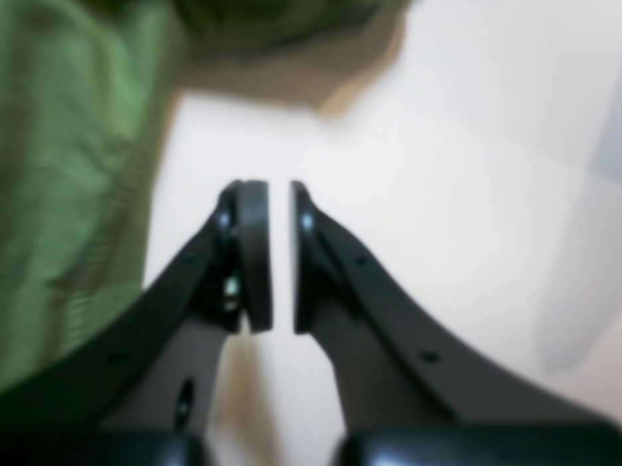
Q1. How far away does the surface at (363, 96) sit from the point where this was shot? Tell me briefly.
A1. From the viewpoint of this photo, the surface at (363, 96) is 19.5 centimeters away.

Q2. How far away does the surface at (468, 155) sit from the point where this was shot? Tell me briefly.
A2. From the viewpoint of this photo, the surface at (468, 155) is 23.3 centimeters away.

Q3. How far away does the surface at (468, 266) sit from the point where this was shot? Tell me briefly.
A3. From the viewpoint of this photo, the surface at (468, 266) is 23.9 centimeters away.

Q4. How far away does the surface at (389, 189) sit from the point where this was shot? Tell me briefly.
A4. From the viewpoint of this photo, the surface at (389, 189) is 20.5 centimeters away.

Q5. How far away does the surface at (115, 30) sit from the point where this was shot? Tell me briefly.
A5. From the viewpoint of this photo, the surface at (115, 30) is 14.3 centimeters away.

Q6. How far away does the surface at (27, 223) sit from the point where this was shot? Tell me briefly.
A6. From the viewpoint of this photo, the surface at (27, 223) is 13.3 centimeters away.

